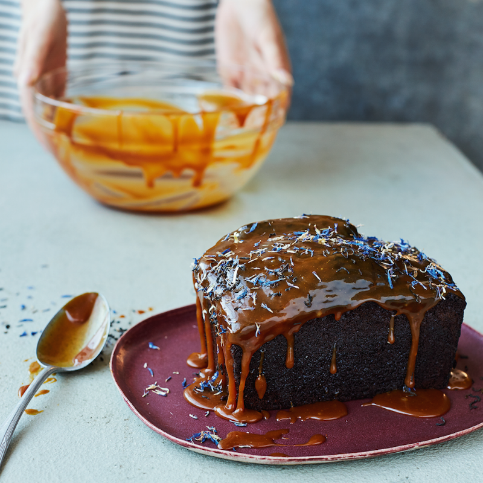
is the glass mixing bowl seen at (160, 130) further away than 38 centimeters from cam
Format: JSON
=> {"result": true}
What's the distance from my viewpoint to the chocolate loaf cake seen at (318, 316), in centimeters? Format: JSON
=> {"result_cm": 58.2}
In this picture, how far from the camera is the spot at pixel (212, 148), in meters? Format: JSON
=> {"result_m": 0.853}
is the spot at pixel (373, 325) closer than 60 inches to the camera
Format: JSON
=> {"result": true}
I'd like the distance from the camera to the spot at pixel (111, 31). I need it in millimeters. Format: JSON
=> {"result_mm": 1164}
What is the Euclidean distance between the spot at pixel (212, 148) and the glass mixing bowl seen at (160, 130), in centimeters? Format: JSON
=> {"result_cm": 5.6}
